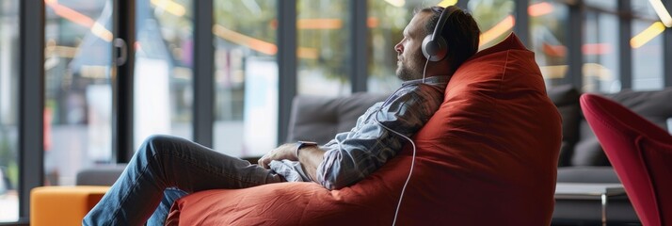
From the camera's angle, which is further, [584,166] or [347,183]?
[584,166]

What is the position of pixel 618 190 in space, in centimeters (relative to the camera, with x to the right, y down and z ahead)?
(109, 30, 364)

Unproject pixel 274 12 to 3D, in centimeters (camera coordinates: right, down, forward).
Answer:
(-44, -71, 674)

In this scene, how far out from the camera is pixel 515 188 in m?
2.45

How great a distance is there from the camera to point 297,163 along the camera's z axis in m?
2.87

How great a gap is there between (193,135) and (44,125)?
1.17 meters

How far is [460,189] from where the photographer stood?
7.97ft

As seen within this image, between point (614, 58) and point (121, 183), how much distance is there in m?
9.79

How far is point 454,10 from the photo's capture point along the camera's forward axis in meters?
2.66

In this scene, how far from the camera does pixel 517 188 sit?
245 cm

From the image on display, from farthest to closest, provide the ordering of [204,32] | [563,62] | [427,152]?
[563,62]
[204,32]
[427,152]

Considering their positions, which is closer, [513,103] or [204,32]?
[513,103]

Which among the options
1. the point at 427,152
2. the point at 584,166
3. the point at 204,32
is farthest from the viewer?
the point at 204,32

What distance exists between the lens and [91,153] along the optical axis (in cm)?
557

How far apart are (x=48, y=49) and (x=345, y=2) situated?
2.66 metres

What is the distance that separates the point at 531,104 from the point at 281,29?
4338mm

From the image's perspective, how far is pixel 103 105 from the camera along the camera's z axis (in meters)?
5.59

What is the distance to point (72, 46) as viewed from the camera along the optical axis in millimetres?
5414

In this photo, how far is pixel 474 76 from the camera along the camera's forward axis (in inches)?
100

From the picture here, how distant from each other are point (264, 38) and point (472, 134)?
171 inches

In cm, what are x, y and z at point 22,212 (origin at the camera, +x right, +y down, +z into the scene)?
(-171, 54, 516)

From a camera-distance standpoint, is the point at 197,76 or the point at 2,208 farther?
the point at 197,76

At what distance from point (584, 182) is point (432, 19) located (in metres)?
2.22
